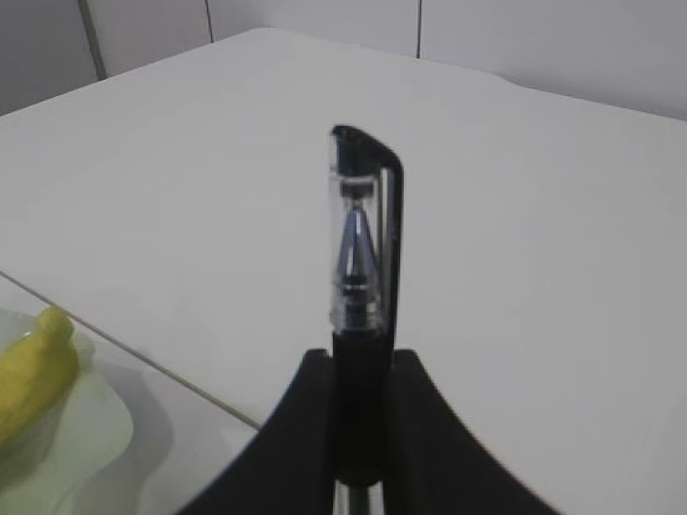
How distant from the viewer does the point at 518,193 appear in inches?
21.46

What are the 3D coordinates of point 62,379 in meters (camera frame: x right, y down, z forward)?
(-0.138, 0.060, 0.310)

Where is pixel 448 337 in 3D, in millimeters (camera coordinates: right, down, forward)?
(68, 52, 398)

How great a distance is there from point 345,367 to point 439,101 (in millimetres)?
660

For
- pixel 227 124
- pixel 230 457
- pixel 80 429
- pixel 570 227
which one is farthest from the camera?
pixel 227 124

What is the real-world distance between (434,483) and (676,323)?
0.386 m

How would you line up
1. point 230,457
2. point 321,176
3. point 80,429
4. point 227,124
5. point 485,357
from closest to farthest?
1. point 80,429
2. point 230,457
3. point 485,357
4. point 321,176
5. point 227,124

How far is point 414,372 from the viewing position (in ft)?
0.343

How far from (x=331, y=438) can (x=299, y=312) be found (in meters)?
0.334

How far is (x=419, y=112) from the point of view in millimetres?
703

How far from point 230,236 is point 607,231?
12.09 inches

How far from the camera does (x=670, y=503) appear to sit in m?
0.297

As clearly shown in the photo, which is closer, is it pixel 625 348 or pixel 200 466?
pixel 200 466

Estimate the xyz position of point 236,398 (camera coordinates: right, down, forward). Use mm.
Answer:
(-63, 82, 363)

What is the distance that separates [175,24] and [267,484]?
1215mm

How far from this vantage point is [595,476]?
0.311m

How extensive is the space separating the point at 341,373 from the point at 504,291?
0.341m

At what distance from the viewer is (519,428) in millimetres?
337

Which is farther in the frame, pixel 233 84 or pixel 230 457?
pixel 233 84

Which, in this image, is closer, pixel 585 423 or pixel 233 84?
pixel 585 423

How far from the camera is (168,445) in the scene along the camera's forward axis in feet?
1.110

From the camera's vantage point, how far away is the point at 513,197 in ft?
1.770

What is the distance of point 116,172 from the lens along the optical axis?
60.3 cm
